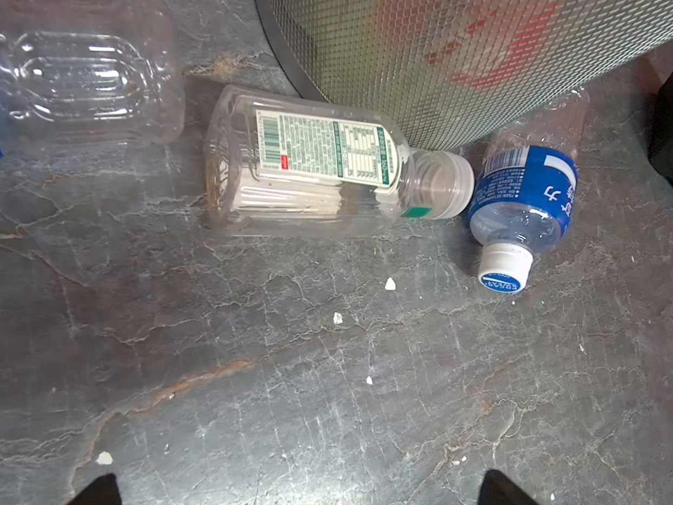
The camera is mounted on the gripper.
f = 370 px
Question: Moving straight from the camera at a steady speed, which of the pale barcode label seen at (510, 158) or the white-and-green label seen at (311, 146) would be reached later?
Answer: the pale barcode label

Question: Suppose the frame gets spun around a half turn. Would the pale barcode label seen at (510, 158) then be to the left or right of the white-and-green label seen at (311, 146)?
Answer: left

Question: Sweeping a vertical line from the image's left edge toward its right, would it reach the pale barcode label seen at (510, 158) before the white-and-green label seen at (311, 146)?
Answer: no

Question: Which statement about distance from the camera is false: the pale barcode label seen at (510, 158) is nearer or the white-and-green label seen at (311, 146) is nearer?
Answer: the pale barcode label is nearer

